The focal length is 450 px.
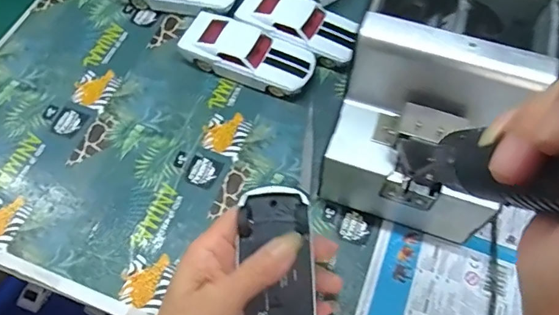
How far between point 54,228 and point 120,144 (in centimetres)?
9.1

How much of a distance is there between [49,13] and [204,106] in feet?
0.73

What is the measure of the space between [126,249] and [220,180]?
9.6 centimetres

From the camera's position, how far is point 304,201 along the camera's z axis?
0.31 meters

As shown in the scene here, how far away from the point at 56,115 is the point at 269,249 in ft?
0.89

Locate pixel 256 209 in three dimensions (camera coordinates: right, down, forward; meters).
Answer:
(-0.016, 0.036, 0.310)

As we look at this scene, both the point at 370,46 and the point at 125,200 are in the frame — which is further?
the point at 125,200

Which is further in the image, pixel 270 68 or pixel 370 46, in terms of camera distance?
pixel 270 68

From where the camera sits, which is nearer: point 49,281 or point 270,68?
point 49,281

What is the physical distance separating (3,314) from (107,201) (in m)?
0.85

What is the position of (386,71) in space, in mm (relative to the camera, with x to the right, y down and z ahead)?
(80, -65, 335)

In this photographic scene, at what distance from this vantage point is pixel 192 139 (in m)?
0.42

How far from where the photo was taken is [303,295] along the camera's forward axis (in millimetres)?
304

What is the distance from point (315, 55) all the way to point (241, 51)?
0.235 ft

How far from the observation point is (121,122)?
430 millimetres

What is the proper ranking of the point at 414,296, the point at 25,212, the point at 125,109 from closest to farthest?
the point at 414,296 < the point at 25,212 < the point at 125,109

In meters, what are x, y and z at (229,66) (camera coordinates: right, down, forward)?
(-0.047, -0.086, 0.427)

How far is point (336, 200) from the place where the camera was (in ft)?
1.25

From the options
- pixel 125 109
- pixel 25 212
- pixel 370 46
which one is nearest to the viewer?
pixel 370 46

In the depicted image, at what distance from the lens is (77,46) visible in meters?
0.47

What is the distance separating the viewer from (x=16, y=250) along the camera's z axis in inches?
14.78

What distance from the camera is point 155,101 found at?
0.44m

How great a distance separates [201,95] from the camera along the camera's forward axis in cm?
43.9
